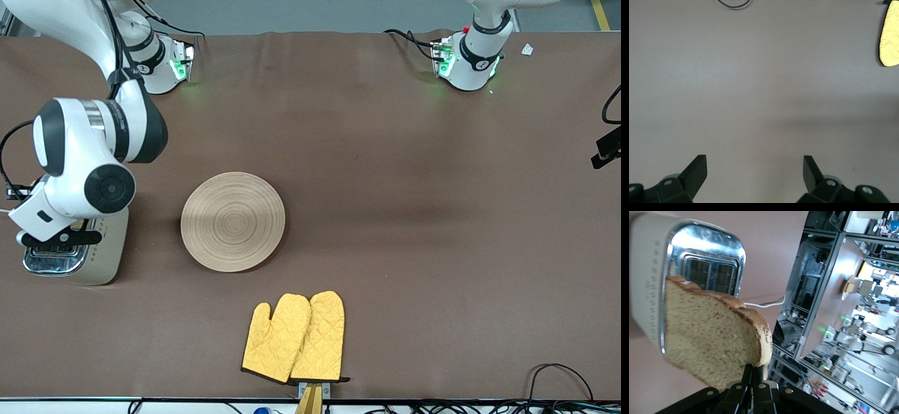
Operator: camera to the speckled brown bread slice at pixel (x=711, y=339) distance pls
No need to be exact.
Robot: 7 inches.
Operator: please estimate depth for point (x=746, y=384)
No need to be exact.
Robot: 5 inches.
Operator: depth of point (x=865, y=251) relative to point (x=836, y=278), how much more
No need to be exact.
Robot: 17 inches.
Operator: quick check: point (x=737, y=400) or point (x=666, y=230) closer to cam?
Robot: Point (x=737, y=400).
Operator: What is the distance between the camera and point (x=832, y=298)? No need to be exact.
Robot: 65 inches.
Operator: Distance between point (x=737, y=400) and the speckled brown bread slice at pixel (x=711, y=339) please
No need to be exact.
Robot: 3 inches.
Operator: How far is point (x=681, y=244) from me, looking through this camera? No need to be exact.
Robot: 9 inches.
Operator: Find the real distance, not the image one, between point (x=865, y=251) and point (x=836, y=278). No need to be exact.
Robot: 32 inches.
